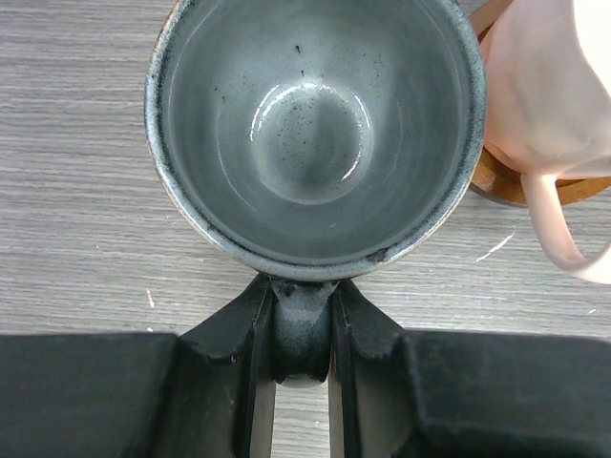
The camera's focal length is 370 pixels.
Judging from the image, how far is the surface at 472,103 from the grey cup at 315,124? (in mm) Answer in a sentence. Going straight from the surface at 472,103 to the grey cup at 315,124 covers 56 mm.
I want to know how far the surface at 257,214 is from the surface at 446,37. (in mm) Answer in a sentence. The distance from the surface at 257,214 to the surface at 446,37 is 71 mm.
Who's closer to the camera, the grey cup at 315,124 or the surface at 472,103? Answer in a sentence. In the depth comparison of the grey cup at 315,124 and the surface at 472,103, the closer one is the surface at 472,103.
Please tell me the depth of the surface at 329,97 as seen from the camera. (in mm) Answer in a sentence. The surface at 329,97 is at a depth of 128 mm.
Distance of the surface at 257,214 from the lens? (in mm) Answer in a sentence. The surface at 257,214 lies at roughly 119 mm from the camera.
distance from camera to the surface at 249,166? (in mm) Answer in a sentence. The picture puts the surface at 249,166 at a depth of 128 mm.
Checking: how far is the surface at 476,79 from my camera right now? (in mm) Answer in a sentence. The z-distance from the camera to the surface at 476,79 is 87 mm.
